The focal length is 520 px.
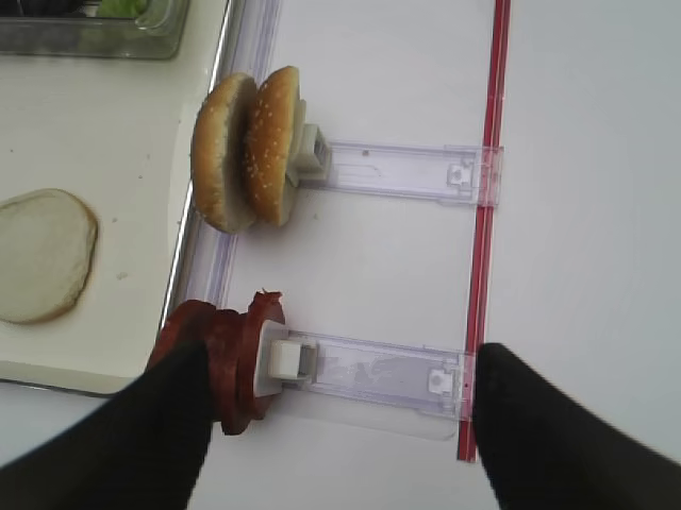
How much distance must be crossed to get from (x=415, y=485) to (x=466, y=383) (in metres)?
0.06

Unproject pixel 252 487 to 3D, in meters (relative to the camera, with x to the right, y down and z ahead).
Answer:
(-0.052, 0.143, 0.302)

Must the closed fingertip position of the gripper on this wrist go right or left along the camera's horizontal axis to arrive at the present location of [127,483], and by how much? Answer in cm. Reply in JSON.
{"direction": "left", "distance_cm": 3.1}

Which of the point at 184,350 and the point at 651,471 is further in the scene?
the point at 184,350

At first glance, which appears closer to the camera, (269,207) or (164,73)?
(269,207)

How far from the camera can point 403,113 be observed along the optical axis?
34.6 cm

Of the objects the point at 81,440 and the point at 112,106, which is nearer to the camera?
the point at 81,440

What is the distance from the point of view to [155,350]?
265mm

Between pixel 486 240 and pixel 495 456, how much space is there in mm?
228

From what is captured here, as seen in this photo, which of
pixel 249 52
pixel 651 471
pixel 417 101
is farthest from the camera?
pixel 249 52

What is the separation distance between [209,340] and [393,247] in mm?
124

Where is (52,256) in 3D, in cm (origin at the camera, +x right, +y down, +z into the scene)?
(-18.7, 1.1, 33.7)

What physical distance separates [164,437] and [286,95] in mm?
210

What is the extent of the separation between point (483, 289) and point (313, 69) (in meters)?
0.19

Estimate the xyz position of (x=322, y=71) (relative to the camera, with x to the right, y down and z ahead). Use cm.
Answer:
(-1.4, -11.7, 36.2)

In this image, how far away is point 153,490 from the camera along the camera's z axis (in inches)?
3.43

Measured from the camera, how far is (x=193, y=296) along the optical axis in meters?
0.33

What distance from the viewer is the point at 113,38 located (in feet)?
1.18

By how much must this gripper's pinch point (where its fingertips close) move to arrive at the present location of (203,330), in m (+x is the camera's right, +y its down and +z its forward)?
(-0.074, 0.016, 0.157)

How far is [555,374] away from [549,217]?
9.3 centimetres

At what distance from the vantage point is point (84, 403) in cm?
32.5

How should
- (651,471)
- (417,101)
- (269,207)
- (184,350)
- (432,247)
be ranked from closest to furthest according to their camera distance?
(651,471)
(184,350)
(269,207)
(432,247)
(417,101)

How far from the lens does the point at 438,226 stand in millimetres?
325

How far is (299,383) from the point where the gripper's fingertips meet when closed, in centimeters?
20.0

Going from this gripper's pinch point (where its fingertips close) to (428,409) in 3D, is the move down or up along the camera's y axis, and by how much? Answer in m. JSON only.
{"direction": "down", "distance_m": 0.065}

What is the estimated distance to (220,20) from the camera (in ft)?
1.26

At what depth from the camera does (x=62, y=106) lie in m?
0.38
